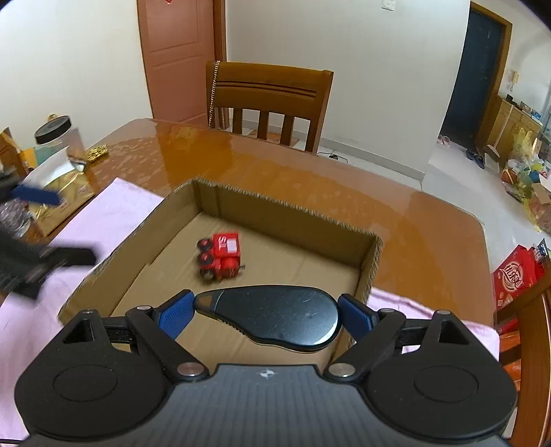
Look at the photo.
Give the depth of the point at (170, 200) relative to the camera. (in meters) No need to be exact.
Approx. 0.30 m.

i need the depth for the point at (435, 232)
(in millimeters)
Approx. 367 mm.

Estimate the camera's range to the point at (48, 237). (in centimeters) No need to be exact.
Approx. 34 cm.

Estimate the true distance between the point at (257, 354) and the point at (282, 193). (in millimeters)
Approx. 263 mm.

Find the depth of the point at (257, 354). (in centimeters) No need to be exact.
Approx. 23 cm.

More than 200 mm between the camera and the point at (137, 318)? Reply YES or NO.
NO.

